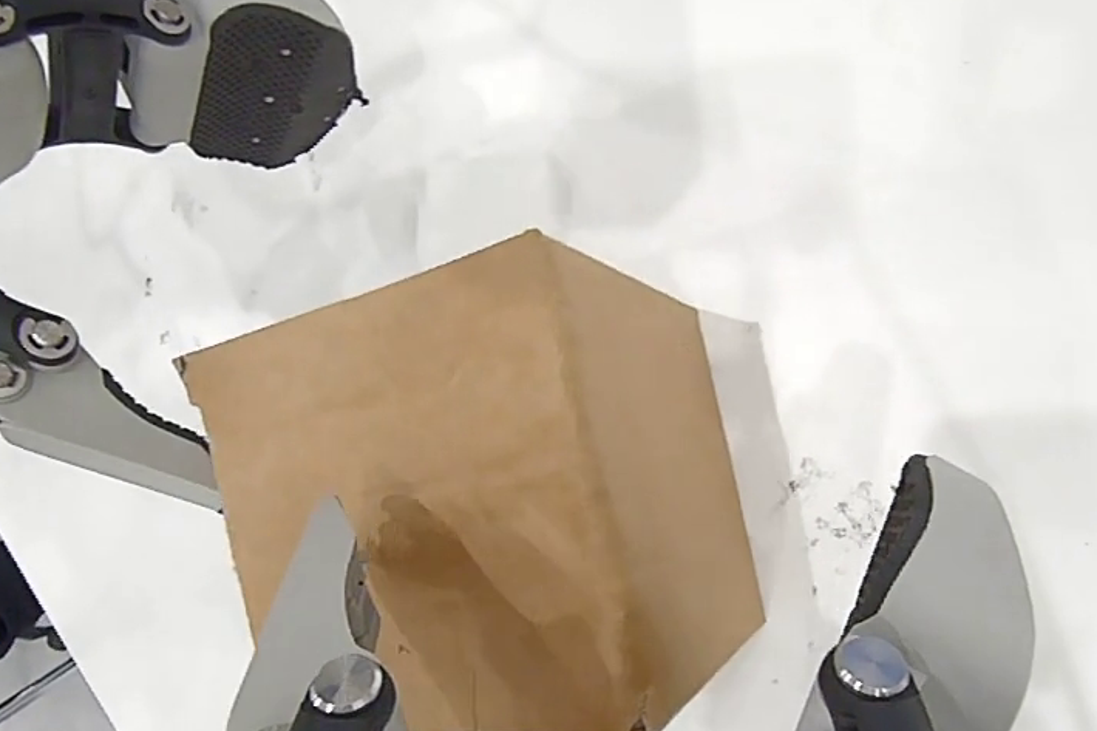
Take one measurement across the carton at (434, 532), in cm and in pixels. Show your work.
Physical span ≈ 12.2 cm
Edges: (241, 587), (781, 436)
Span in the image = √((781 − 241)² + (587 − 436)²) = 561 px
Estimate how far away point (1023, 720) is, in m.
0.160
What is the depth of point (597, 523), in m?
0.116
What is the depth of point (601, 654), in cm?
11.8
